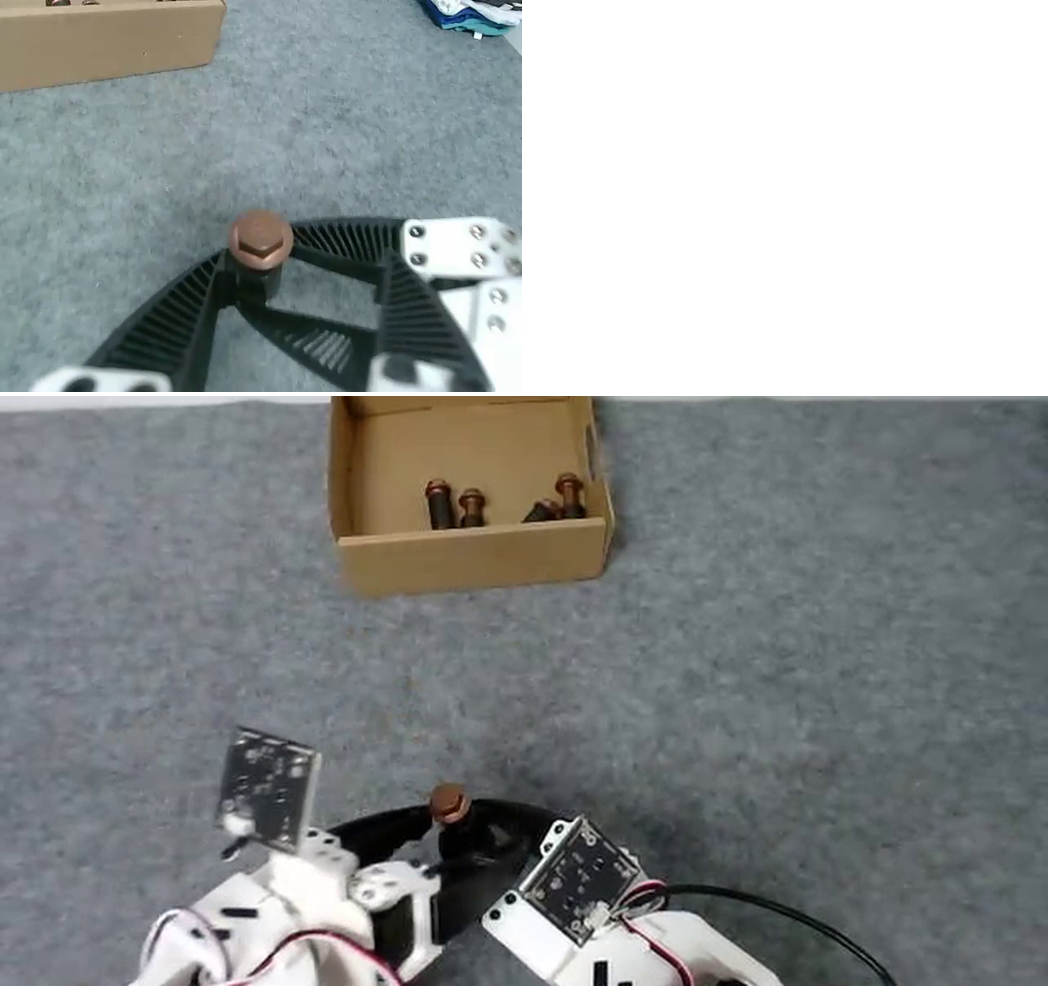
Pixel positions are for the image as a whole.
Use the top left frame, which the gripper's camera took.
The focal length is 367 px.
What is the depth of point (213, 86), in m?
0.355
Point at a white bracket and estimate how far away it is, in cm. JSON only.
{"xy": [457, 246], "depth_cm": 12.4}
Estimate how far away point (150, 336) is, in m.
0.083
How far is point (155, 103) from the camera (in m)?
0.324
